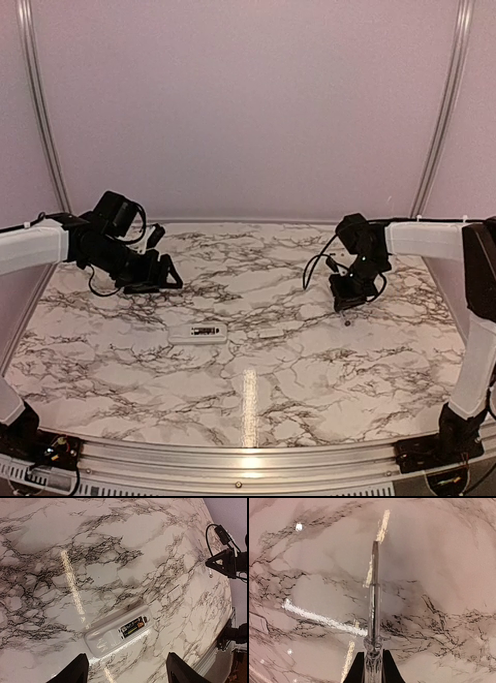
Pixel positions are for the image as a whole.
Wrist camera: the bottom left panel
- Are my fingertips within 6 cm of the dark battery at (x=132, y=627)? Yes or no?
- no
- Which direction and how far sideways to align the fingertips with the remote at (x=105, y=636) in cm? A rough figure will do. Tell me briefly.
- Best guess: 3 cm to the left.
- Quick one: depth of the remote at (x=105, y=636) in cm? A rough figure will do. Answer in a sentence.
- The remote at (x=105, y=636) sits about 20 cm away.
